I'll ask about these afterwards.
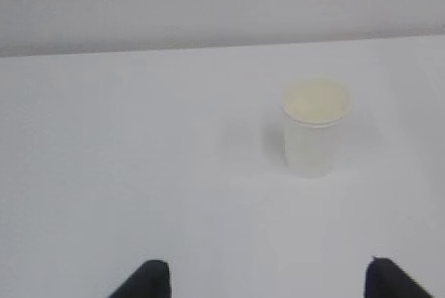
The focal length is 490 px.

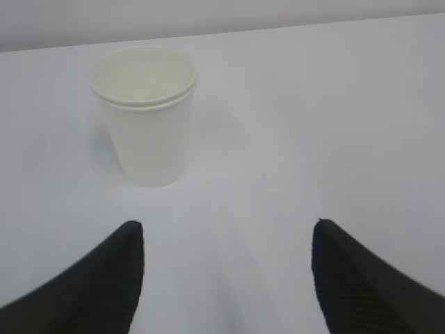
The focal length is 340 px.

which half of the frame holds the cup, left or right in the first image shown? right
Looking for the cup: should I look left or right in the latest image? left
